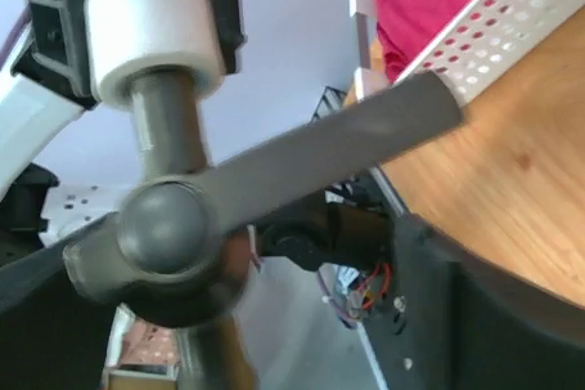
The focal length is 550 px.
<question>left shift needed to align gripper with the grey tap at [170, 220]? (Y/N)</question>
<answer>Y</answer>
